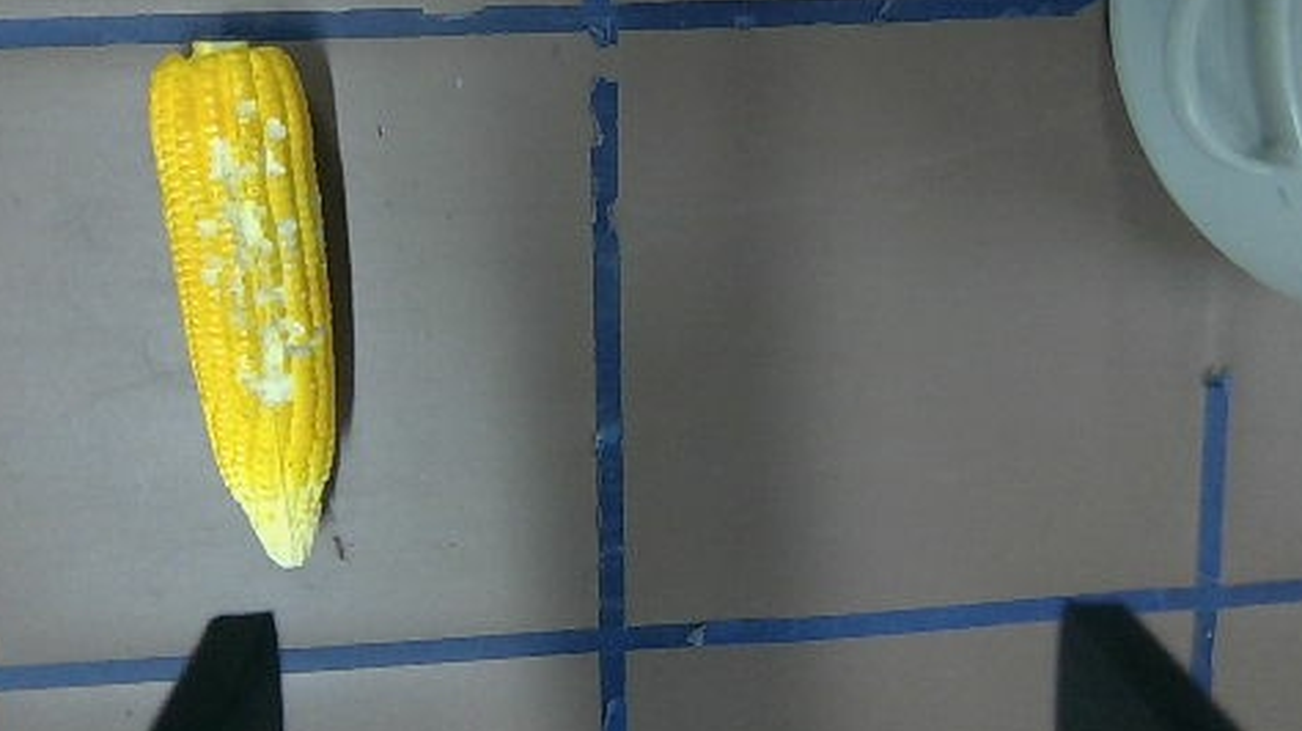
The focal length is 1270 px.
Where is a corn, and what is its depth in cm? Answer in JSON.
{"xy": [232, 133], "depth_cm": 40.2}
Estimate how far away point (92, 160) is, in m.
0.446
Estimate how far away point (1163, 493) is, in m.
0.497
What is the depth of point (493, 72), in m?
0.452
